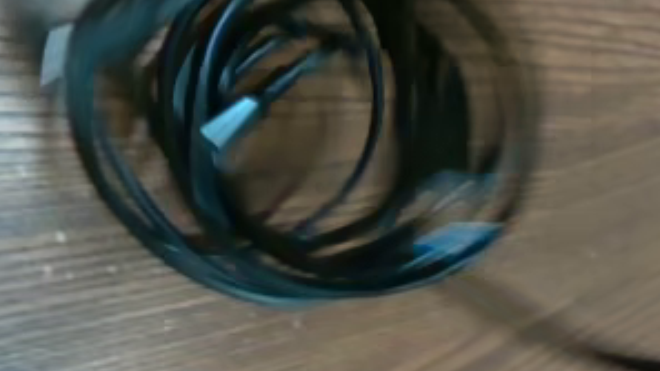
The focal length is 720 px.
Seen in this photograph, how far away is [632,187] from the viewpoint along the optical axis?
1.333ft

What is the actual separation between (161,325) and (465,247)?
149 mm

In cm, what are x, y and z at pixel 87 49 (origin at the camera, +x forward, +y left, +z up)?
(21.2, 7.0, 3.9)

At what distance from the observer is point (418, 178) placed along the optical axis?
0.303 meters

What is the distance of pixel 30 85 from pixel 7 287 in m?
0.058

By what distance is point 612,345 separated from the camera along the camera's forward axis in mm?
419

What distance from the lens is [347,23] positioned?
269mm

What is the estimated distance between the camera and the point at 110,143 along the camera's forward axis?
0.719 ft

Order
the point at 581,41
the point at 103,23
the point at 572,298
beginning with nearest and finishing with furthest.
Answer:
1. the point at 103,23
2. the point at 581,41
3. the point at 572,298

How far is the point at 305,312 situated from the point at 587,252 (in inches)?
7.37

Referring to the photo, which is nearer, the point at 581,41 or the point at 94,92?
the point at 94,92

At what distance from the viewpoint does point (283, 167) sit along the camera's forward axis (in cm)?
26.0

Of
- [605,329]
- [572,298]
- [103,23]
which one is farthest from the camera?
[605,329]

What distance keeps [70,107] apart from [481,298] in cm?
20.9

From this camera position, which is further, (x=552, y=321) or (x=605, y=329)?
(x=605, y=329)

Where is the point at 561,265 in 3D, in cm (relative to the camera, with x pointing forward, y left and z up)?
(37.5, -11.9, -4.2)

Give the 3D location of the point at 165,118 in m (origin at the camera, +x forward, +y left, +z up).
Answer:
(0.230, 0.052, 0.021)

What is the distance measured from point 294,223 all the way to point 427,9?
10.1 centimetres

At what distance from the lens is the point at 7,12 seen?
0.197 meters

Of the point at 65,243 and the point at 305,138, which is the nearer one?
the point at 65,243

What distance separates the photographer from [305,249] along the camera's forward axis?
271mm

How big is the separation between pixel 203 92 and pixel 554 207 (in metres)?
0.204

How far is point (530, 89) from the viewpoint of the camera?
0.339 metres
